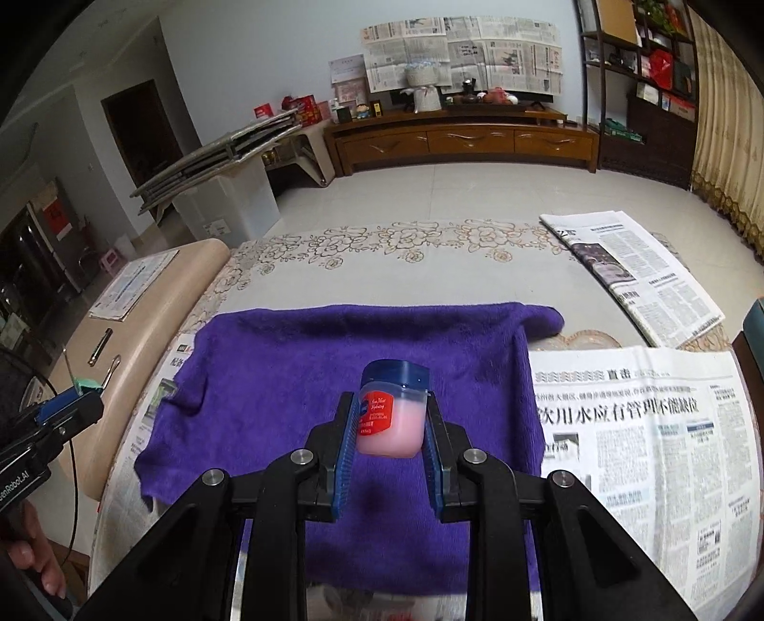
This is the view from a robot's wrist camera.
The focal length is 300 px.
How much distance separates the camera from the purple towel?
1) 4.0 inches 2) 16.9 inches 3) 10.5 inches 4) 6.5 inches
3) 10.5 inches
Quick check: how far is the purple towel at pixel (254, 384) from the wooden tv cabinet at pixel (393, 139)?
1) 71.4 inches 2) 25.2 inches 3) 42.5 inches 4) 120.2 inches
1) 71.4 inches
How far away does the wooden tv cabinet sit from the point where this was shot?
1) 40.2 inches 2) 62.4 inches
2) 62.4 inches
